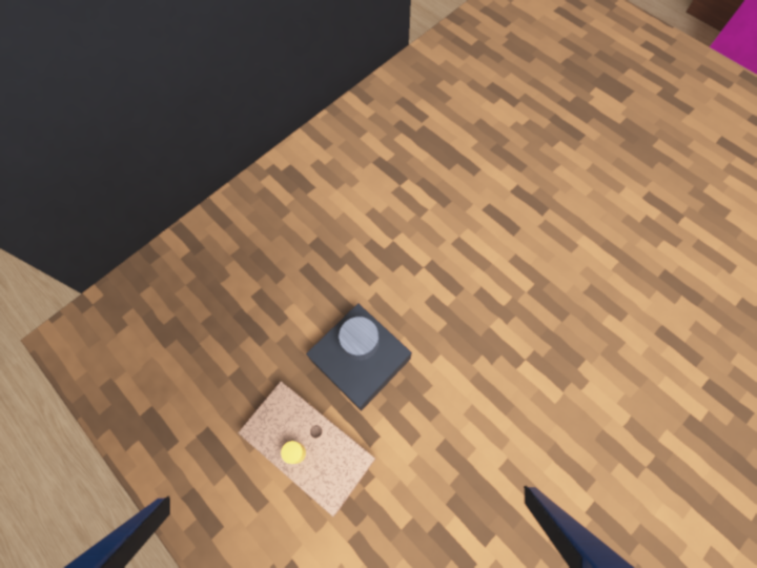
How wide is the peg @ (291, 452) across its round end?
0.017 m
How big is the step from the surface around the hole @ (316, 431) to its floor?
0.014 m
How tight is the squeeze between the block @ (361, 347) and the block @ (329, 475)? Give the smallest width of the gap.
0.024 m
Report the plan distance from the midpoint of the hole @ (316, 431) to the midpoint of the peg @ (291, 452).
0.024 m
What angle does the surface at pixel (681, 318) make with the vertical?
90 degrees
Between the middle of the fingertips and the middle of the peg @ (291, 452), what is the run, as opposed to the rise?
0.072 m
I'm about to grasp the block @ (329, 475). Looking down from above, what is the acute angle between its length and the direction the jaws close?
39 degrees
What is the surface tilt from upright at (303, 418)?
90 degrees
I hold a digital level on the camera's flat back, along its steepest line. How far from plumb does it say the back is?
68 degrees
